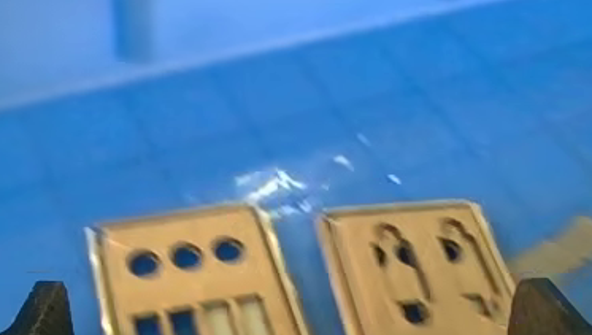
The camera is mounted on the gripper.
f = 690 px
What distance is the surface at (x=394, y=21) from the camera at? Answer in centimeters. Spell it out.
Twenty-seven centimetres
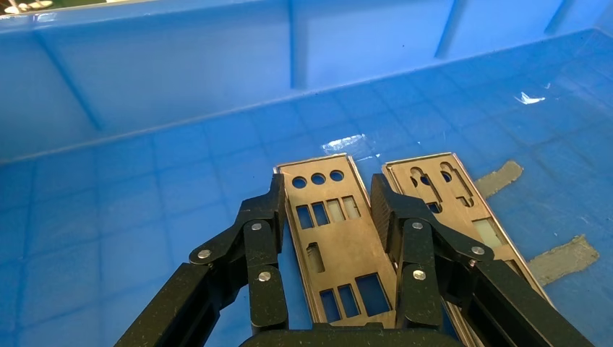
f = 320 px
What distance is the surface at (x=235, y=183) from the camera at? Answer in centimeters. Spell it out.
Eighteen centimetres
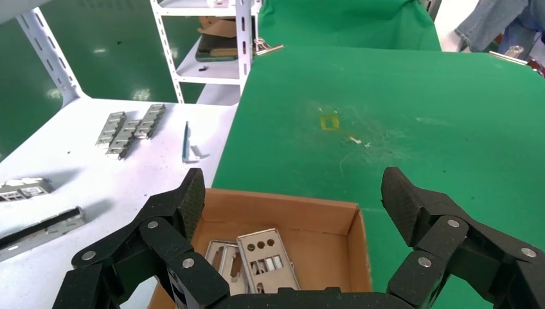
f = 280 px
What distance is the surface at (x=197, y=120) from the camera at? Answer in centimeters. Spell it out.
Sixty-five centimetres
